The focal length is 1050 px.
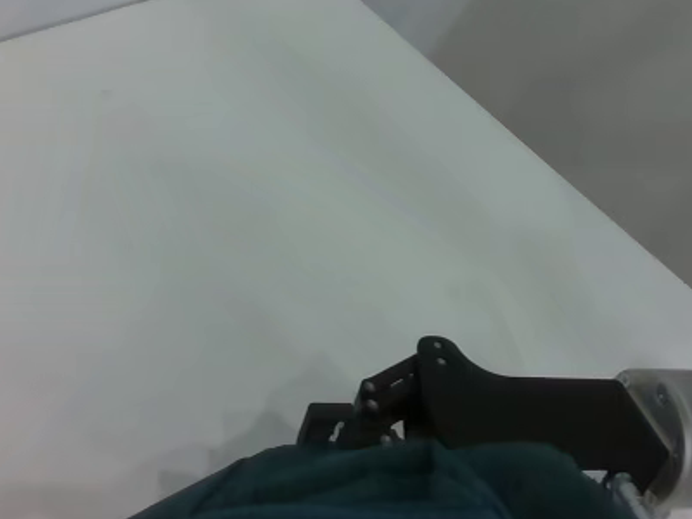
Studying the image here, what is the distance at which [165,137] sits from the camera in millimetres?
547

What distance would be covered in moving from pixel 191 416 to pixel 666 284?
0.467 metres

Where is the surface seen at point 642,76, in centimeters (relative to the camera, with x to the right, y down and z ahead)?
(41.8, -25.8, 150.2)

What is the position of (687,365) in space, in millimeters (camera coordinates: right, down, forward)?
(231, 72, 728)

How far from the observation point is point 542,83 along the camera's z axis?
5.090 feet

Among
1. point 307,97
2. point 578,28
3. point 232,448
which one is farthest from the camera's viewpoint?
point 578,28

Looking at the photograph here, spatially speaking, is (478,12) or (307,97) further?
(478,12)

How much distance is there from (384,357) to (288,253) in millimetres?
73

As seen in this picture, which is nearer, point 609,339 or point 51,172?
point 51,172

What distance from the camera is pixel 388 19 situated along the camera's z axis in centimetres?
118.3

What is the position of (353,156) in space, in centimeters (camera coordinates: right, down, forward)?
(0.5, -6.4, 64.7)

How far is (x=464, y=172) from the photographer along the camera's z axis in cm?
72.0

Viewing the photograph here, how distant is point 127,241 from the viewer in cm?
48.3

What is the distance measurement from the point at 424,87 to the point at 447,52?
844 millimetres

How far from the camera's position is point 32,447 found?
0.385m

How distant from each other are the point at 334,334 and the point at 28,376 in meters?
0.170

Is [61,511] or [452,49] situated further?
[452,49]

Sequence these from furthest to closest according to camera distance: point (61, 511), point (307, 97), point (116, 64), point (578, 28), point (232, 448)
point (578, 28) → point (307, 97) → point (116, 64) → point (232, 448) → point (61, 511)

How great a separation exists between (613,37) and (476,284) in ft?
3.154

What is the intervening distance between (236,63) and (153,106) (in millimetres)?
93

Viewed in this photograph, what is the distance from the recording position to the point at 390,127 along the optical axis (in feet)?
2.290

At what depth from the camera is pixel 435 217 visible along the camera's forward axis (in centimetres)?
66.0

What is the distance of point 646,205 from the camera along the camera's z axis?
1.582m
